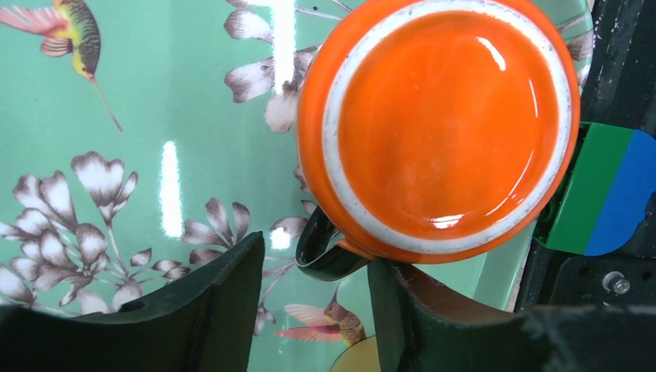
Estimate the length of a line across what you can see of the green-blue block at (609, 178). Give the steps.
Real size ≈ 6.3 cm
Edges: (575, 253), (632, 129)
Size in the image = sqrt((632 - 575)^2 + (253 - 129)^2) = 136 px
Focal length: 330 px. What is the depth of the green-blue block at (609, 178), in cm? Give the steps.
Depth = focal length * real size / size in the image = 330 * 6.3 / 136 = 15.3 cm
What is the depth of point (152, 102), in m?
0.163
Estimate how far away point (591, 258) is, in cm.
19.6
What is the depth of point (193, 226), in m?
0.181
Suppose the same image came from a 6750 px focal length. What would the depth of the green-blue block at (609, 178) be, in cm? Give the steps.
Depth = focal length * real size / size in the image = 6750 * 6.3 / 136 = 312.7 cm
